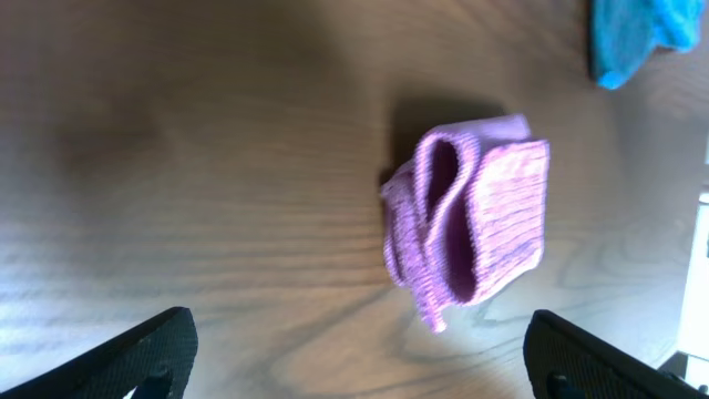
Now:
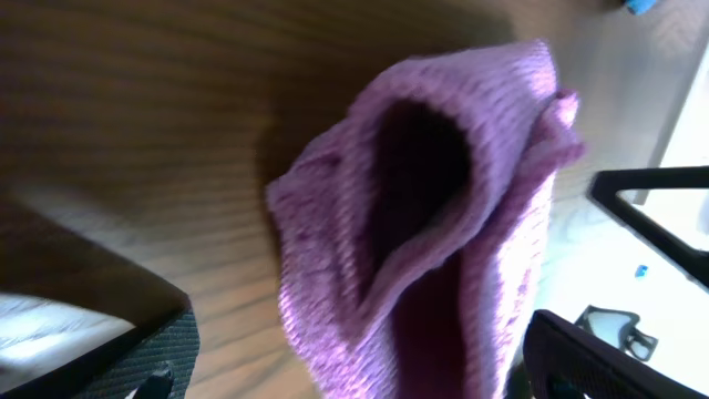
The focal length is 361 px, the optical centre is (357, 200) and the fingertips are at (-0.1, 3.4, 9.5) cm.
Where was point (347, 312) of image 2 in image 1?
[421, 232]
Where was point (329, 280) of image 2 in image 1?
[413, 219]
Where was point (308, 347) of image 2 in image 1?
[403, 257]
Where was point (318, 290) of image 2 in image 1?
[407, 225]
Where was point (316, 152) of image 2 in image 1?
[402, 170]
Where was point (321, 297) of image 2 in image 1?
[409, 228]
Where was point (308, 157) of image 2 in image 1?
[399, 172]
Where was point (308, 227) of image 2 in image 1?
[401, 198]
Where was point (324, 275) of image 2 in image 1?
[410, 217]
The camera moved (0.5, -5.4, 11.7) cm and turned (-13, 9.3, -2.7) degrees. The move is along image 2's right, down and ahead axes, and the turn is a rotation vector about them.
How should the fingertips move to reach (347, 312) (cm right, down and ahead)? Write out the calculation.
Same point in image 1: (421, 232)
Lens distortion: small
With the camera's turn undone = (421, 232) rotated by (13, -9.3, 2.7) degrees = (362, 151)
Shift in y = 151 - 312 = -161 px
Pixels from centre = 151 - 200 = -49 px
Depth = (focal length · move down - pixels from centre · move ahead) / shift = (361 · (-5.4) - (-49) · 11.7) / (-161) = (-1949.4 - (-573.3)) / (-161) = -1376.1 / (-161) = 8.5 cm
Right of the camera = (x - centre x) · depth / focal length = (347 - 357) · 8.5 / 361 = -0.2 cm
Down from the camera = (y - centre y) · depth / focal length = (312 - 200) · 8.5 / 361 = 2.6 cm
From the fingertips = (right, down, depth) - fingertips = (-0.2, 2.6, 8.5) - (-0.1, 3.4, 9.5) = (-0.1, -0.8, -1.0) cm
Between the fingers? maybe
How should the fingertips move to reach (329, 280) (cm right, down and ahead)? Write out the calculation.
Same point in image 1: (413, 219)
Lens distortion: small
With the camera's turn undone = (413, 219) rotated by (13, -9.3, 2.7) degrees = (355, 138)
Shift in y = 138 - 280 = -142 px
Pixels from centre = 138 - 200 = -62 px
Depth = (focal length · move down - pixels from centre · move ahead) / shift = (361 · (-5.4) - (-62) · 11.7) / (-142) = (-1949.4 - (-725.4)) / (-142) = -1224 / (-142) = 8.6 cm
Right of the camera = (x - centre x) · depth / focal length = (329 - 357) · 8.6 / 361 = -0.7 cm
Down from the camera = (y - centre y) · depth / focal length = (280 - 200) · 8.6 / 361 = 1.9 cm
From the fingertips = (right, down, depth) - fingertips = (-0.7, 1.9, 8.6) - (-0.1, 3.4, 9.5) = (-0.6, -1.5, -0.9) cm
Between the fingers? maybe
